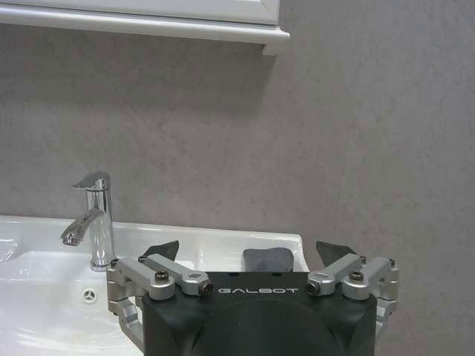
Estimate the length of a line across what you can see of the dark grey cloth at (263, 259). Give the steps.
Actual size ≈ 9.4 cm
Edge pixels: (244, 259), (293, 259)
Apparent size = 293 - 244 = 49 px
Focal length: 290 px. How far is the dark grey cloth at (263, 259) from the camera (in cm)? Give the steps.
Depth = focal length · actual size / apparent size = 290 · 9.4 / 49 = 55.6 cm
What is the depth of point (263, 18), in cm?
43.9
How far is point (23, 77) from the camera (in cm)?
55.8
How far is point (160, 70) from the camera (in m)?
0.56
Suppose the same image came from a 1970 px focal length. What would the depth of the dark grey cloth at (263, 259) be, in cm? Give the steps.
Depth = focal length · actual size / apparent size = 1970 · 9.4 / 49 = 377.9 cm
